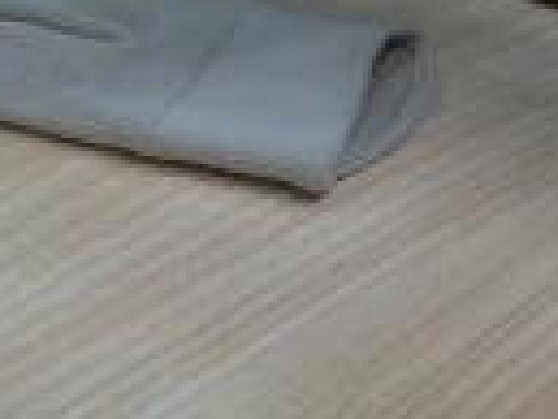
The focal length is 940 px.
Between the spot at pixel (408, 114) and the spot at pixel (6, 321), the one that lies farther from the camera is the spot at pixel (408, 114).
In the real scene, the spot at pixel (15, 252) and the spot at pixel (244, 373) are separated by 0.058 m, point to point.
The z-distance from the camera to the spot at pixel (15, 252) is 0.199 m.
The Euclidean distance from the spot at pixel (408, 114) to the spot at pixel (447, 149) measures 0.015 m.
